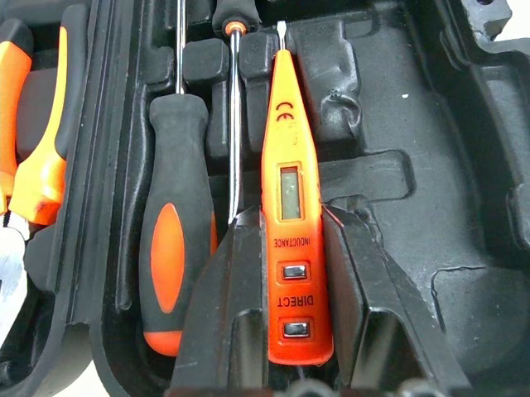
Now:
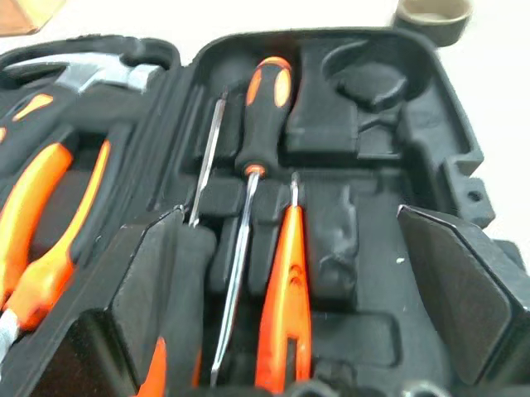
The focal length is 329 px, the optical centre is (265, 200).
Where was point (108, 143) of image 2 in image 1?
[64, 30]
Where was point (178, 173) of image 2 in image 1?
[151, 47]
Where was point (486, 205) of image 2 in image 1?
[499, 5]
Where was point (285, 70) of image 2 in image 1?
out of view
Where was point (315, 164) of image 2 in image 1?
[301, 12]
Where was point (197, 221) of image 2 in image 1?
[183, 89]
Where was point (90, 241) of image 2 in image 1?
[75, 130]
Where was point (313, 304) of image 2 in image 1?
[319, 151]
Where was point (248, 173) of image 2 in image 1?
[229, 32]
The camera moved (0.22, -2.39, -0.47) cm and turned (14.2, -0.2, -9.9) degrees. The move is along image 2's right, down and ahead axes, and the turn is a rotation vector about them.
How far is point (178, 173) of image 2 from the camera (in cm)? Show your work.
Same point in image 1: (151, 47)
Lens distortion: small
With the camera's turn undone = (151, 47) rotated by (-14.2, 0.2, 9.9) degrees = (181, 122)
Shift in y = 122 - 173 = -51 px
Pixels from centre = 122 - 200 = -78 px
Depth = (focal length × move down - pixels from centre × move ahead) / shift = (329 × (-2.39) - (-78) × (-0.47)) / (-51) = (-786.31 - 36.66) / (-51) = -822.97 / (-51) = 16.1 cm
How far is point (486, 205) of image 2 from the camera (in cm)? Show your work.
Same point in image 1: (499, 5)
Lens distortion: small
With the camera's turn undone = (499, 5) rotated by (-14.2, 0.2, 9.9) degrees = (500, 140)
Shift in y = 140 - 205 = -65 px
Pixels from centre = 140 - 200 = -60 px
Depth = (focal length × move down - pixels from centre × move ahead) / shift = (329 × (-2.39) - (-60) × (-0.47)) / (-65) = (-786.31 - 28.2) / (-65) = -814.51 / (-65) = 12.5 cm
